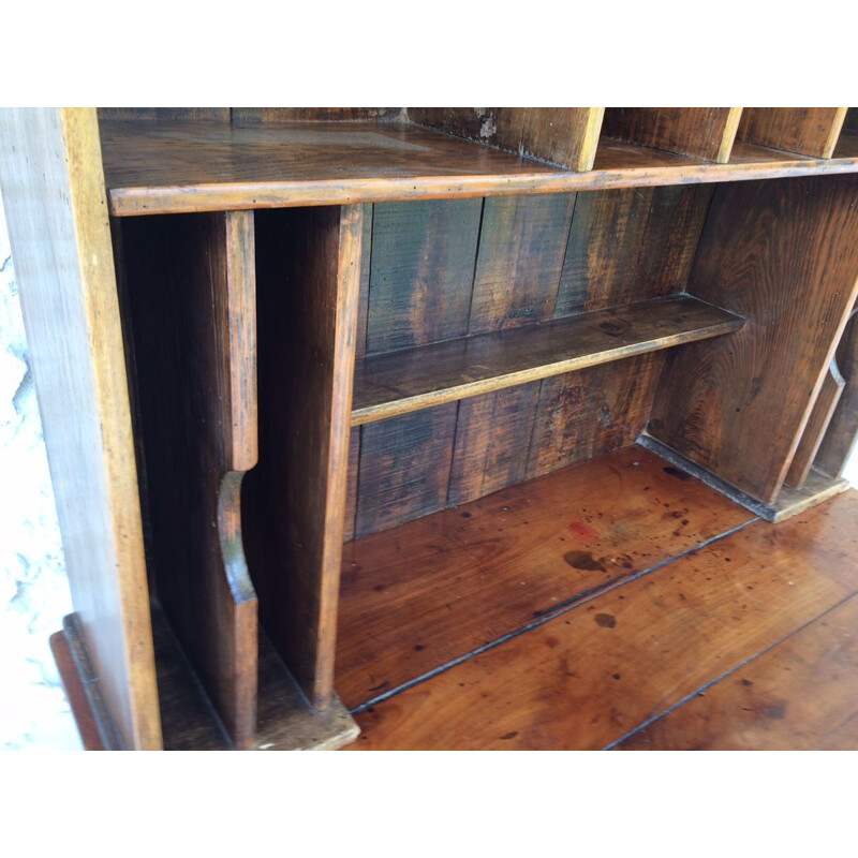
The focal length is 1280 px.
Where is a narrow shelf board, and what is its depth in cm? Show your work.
Location: (526, 353)
Edge pixels: (355, 391), (738, 317)
Apparent size = sqrt((738 - 355)**2 + (391 - 317)**2) = 390 px
Real size ~ 39.0 cm
Distance from the camera = focal length * real size / apparent size = 1280 * 39.0 / 390 = 128.0 cm
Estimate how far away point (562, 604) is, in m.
1.313
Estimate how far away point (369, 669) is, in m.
1.207
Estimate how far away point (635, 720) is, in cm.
118.3
